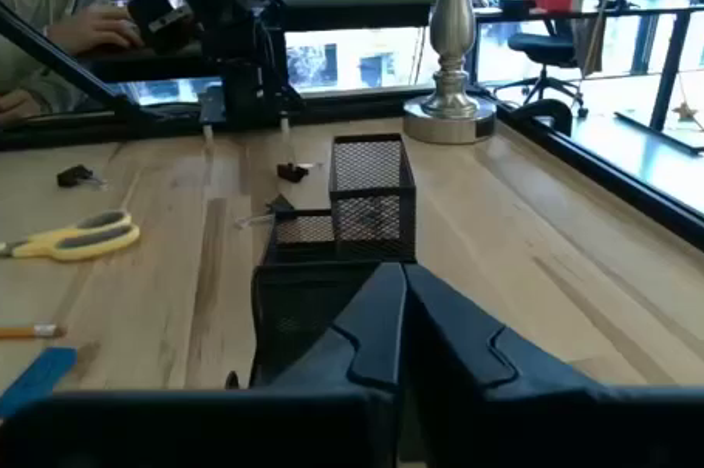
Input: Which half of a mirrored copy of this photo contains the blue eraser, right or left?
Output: right
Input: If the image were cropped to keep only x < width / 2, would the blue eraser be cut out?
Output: no
